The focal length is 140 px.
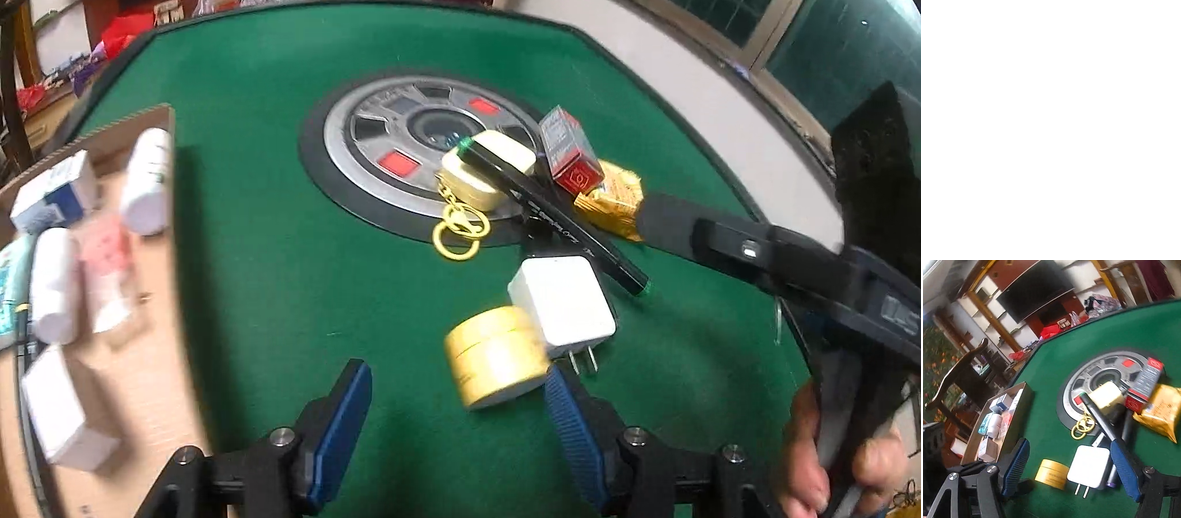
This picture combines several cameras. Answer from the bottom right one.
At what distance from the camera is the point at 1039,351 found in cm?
68.3

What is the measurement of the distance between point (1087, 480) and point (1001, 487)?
9.9 centimetres

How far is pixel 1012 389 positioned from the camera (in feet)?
1.370

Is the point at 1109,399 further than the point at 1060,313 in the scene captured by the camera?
No

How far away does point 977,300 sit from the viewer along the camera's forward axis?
222.9cm

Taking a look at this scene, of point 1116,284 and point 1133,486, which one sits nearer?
point 1133,486

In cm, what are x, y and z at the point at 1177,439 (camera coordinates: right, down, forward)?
(14.4, 5.6, 11.2)

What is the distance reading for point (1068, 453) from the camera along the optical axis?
0.657ft

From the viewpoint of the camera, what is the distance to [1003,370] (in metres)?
1.966

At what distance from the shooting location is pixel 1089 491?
13.8 cm

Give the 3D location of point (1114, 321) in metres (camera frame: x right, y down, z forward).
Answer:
(0.216, -0.252, 0.448)

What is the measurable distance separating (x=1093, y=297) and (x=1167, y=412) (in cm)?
180.7

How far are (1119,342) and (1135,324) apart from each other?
0.112m

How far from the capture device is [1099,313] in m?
1.560

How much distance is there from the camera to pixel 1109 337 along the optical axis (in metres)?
0.379

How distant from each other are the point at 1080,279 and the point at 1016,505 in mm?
2352

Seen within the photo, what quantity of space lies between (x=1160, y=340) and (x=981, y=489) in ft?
1.224

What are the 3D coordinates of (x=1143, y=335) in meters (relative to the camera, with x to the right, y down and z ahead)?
(0.223, -0.140, 0.288)

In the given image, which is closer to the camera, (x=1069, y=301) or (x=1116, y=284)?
(x=1116, y=284)

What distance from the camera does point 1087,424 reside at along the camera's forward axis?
0.213 metres

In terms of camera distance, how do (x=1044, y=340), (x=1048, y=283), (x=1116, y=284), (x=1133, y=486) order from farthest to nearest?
(x=1048, y=283)
(x=1116, y=284)
(x=1044, y=340)
(x=1133, y=486)

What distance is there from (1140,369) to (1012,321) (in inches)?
110.78

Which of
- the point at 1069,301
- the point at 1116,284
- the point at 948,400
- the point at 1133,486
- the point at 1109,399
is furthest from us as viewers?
the point at 948,400
